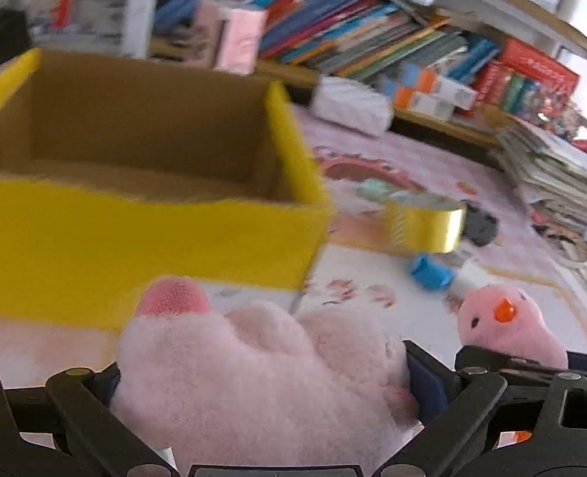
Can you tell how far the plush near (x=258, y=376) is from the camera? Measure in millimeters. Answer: Roughly 103 mm.
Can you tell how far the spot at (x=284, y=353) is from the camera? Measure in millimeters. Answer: Roughly 112 mm.
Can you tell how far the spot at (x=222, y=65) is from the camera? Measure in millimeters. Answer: Roughly 471 mm.
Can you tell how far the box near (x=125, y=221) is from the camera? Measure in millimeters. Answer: Roughly 215 mm.
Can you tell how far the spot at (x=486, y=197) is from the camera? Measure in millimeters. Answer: Roughly 642 mm.
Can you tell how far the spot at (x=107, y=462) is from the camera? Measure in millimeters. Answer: Roughly 60 mm.
